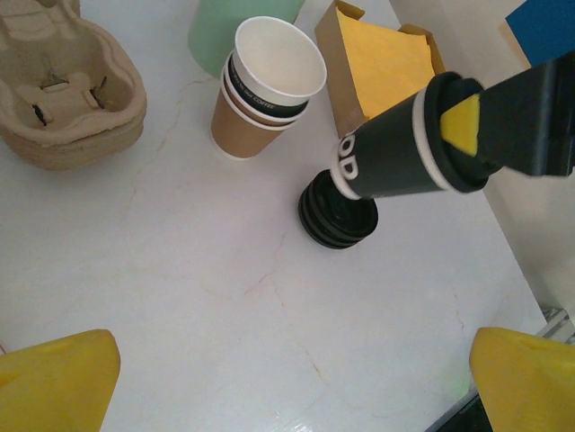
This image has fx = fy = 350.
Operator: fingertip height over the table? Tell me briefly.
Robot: I'd estimate 25.8 centimeters.
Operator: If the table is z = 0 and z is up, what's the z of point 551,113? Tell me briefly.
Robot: It's 27.4 centimeters up.
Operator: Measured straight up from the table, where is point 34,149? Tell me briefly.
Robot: It's 7.1 centimeters up.
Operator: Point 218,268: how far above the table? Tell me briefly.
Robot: It's 0.0 centimeters up.
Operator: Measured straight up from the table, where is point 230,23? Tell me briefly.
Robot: Its height is 7.9 centimeters.
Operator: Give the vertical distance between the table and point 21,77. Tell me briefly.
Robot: It's 5.6 centimeters up.
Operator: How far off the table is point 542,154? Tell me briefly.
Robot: It's 26.4 centimeters up.
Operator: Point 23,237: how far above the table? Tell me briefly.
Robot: Its height is 0.0 centimeters.
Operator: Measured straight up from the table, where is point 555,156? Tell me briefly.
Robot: Its height is 26.7 centimeters.
